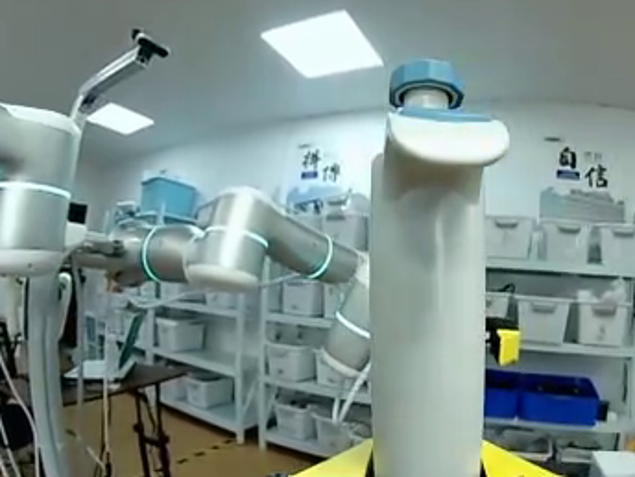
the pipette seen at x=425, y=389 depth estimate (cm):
7
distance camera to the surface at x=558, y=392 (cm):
176
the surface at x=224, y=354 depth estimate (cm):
326
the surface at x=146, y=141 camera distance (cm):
417
